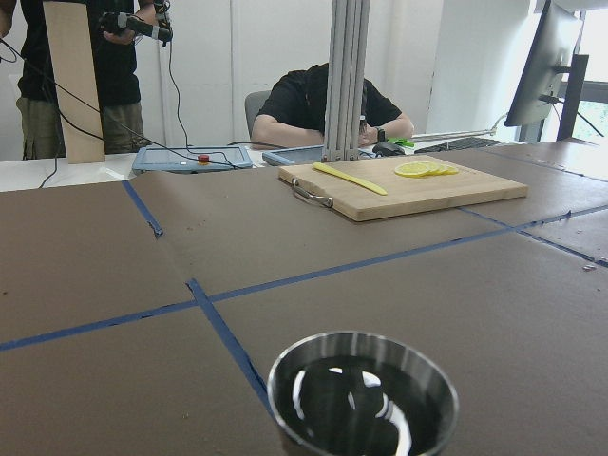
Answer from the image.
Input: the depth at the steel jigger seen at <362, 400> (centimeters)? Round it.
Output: About 27 cm.
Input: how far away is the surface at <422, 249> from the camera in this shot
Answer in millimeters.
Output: About 491 mm.
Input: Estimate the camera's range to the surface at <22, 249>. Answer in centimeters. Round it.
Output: About 45 cm.
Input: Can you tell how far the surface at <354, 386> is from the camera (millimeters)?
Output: About 279 mm.
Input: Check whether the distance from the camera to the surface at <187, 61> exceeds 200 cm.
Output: Yep.
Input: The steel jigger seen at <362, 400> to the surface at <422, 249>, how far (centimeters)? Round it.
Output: About 26 cm.
